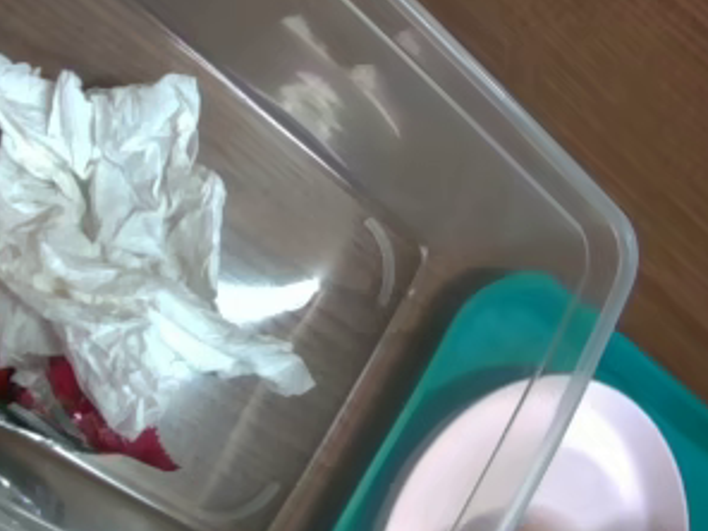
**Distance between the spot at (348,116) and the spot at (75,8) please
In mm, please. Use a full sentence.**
As the crow flies, the spot at (348,116) to the spot at (75,8) is 113 mm.

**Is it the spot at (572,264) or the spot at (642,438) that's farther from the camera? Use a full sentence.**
From the camera's viewpoint, the farther of the spot at (572,264) and the spot at (642,438) is the spot at (642,438).

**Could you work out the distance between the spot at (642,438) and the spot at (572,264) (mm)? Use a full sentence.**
The actual distance between the spot at (642,438) and the spot at (572,264) is close to 161 mm.

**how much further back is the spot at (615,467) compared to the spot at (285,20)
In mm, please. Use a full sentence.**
Along the viewing axis, the spot at (615,467) lies beyond the spot at (285,20) by 140 mm.

